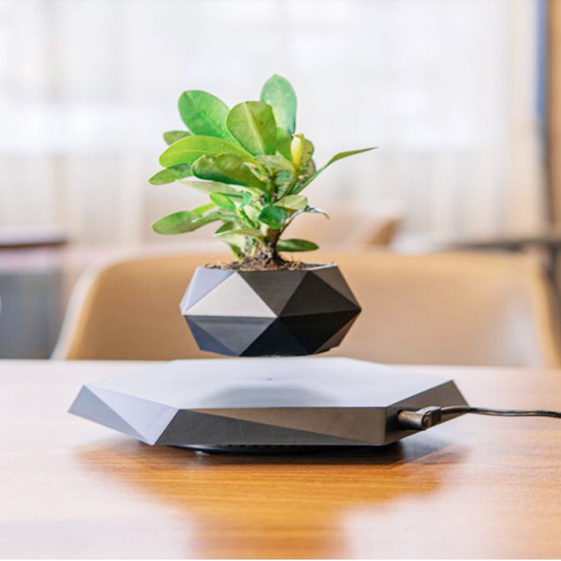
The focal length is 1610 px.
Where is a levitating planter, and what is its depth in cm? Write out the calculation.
Position in the image: (258, 306)
Edge pixels: (216, 98), (275, 451)
Span in the image = √((275 - 216)² + (451 - 98)²) = 358 px
True span ≈ 20.0 cm
Depth = focal length · true span / span in the image = 1610 · 20.0 / 358 = 89.9 cm
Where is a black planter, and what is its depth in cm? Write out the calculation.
Position in the image: (268, 310)
Edge pixels: (181, 312), (359, 310)
Span in the image = √((359 - 181)² + (312 - 310)²) = 178 px
True span ≈ 9.9 cm
Depth = focal length · true span / span in the image = 1610 · 9.9 / 178 = 89.5 cm
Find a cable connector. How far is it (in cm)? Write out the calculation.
Position in the image: (420, 418)
Edge pixels: (398, 422), (441, 414)
Span in the image = √((441 - 398)² + (422 - 414)²) = 44 px
True span ≈ 2.4 cm
Depth = focal length · true span / span in the image = 1610 · 2.4 / 44 = 87.8 cm
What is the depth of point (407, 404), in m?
0.886
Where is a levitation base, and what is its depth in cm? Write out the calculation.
Position in the image: (263, 402)
Edge pixels: (69, 410), (465, 402)
Span in the image = √((465 - 69)² + (410 - 402)²) = 396 px
True span ≈ 21.9 cm
Depth = focal length · true span / span in the image = 1610 · 21.9 / 396 = 89.0 cm
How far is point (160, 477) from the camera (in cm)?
83.7
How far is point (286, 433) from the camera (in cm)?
85.9
